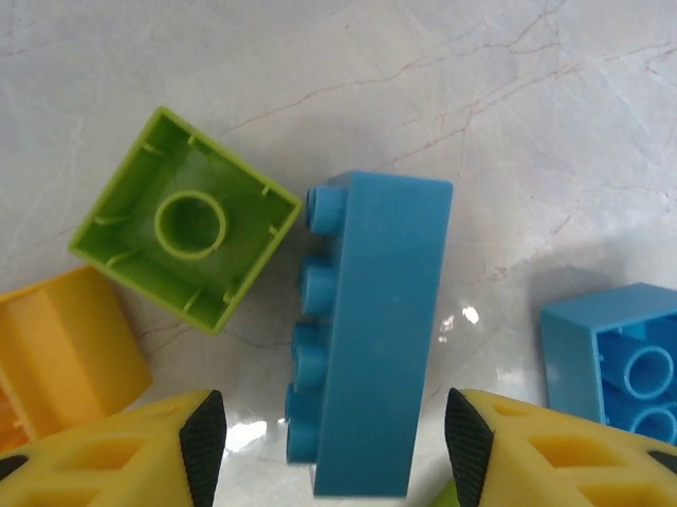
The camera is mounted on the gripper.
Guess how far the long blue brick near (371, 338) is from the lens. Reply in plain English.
Roughly 7.7 centimetres from the viewpoint.
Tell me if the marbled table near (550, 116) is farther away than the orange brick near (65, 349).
Yes
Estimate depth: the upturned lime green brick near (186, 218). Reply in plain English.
Approximately 9.3 centimetres.
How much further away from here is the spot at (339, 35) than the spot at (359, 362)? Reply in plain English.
Something like 2.1 centimetres.
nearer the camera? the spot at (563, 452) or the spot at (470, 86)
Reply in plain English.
That would be the spot at (563, 452).
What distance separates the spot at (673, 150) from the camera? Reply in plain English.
I'd say 11.5 centimetres.
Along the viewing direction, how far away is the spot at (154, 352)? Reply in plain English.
Roughly 10.2 centimetres.
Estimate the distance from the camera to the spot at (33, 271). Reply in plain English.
I'd say 9.6 centimetres.
